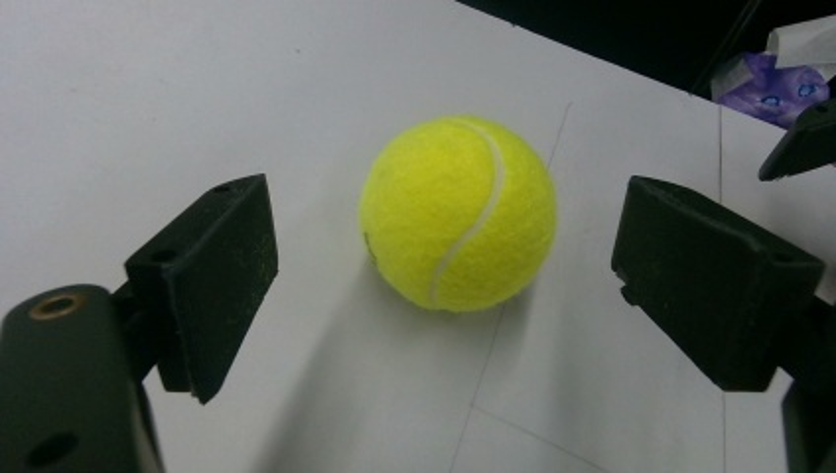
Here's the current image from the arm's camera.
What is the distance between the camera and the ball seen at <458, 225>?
Somewhere near 11.7 cm.

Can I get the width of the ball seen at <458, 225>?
Something like 6.1 cm.

